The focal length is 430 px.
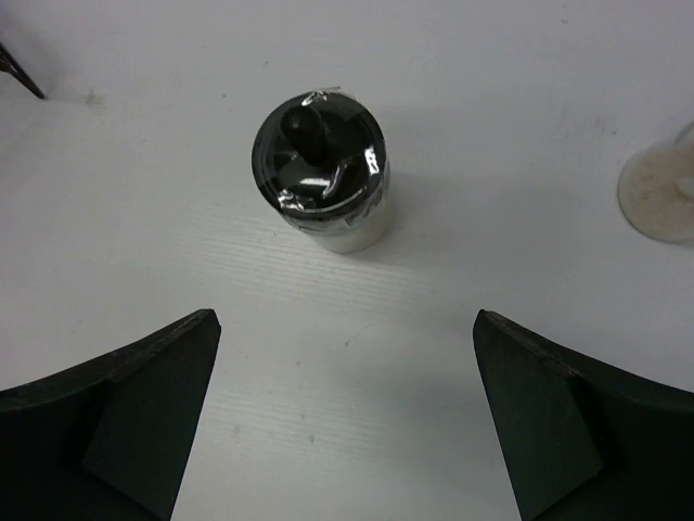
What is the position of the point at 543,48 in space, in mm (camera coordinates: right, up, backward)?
(137, 144, -289)

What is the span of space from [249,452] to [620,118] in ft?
1.090

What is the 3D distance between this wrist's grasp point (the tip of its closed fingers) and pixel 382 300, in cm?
14.0

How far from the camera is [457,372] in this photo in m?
0.276

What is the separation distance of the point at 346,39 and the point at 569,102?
161 millimetres

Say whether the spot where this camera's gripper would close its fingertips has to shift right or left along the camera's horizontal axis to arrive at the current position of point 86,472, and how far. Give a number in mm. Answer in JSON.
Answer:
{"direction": "left", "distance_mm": 46}

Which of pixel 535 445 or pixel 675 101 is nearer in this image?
pixel 535 445

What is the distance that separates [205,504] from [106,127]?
28.6cm

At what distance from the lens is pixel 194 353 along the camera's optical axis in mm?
128

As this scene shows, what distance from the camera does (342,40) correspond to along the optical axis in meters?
0.309

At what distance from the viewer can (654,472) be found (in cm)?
6.1

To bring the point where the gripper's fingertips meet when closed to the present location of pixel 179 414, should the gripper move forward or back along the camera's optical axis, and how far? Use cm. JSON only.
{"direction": "back", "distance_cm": 3.3}

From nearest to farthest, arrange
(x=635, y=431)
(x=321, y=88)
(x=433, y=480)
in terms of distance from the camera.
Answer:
1. (x=635, y=431)
2. (x=433, y=480)
3. (x=321, y=88)

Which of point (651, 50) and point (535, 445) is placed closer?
point (535, 445)

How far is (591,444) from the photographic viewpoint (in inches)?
3.00

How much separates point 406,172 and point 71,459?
25.6 cm

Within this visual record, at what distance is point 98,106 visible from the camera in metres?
0.331

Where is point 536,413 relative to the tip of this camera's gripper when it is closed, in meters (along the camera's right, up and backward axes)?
(0.045, -0.015, 0.050)

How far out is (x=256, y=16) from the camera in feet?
1.052

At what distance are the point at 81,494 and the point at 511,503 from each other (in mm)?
266

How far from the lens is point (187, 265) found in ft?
1.009

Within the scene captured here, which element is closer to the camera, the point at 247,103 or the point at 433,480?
the point at 433,480

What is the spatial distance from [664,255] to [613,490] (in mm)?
255

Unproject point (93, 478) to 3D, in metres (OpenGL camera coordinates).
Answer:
(-0.046, -0.041, -0.078)

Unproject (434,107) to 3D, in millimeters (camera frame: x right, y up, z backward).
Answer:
(63, 105, -295)

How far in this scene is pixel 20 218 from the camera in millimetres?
330

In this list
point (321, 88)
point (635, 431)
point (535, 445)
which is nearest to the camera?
point (635, 431)
